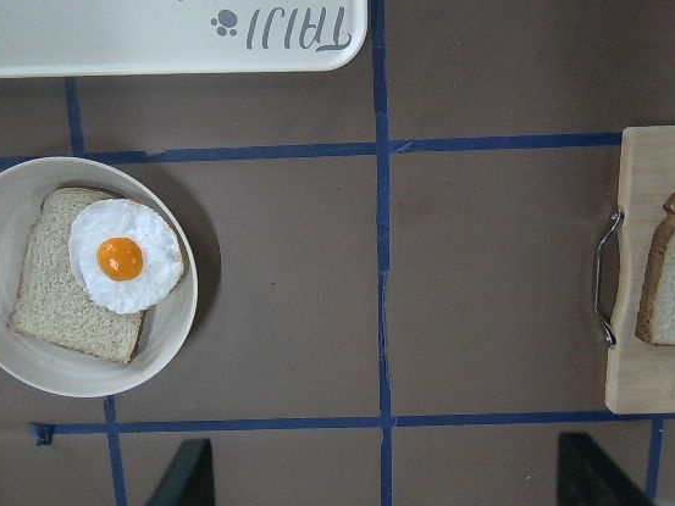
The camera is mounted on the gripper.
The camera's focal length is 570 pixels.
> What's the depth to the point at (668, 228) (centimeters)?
43.8 cm
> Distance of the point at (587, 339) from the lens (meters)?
0.484 m
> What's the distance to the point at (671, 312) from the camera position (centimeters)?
45.1 cm
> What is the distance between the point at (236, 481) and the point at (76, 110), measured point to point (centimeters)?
34.9 cm
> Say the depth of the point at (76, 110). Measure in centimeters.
45.3 cm
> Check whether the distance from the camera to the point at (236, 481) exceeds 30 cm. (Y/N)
Y
